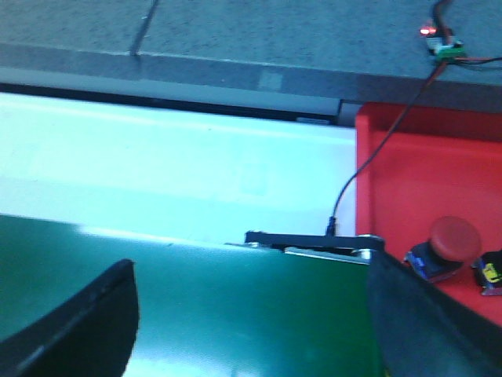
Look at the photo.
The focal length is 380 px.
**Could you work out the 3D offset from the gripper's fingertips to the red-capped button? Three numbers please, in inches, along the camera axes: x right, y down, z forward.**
6.1, 0.6, 7.2

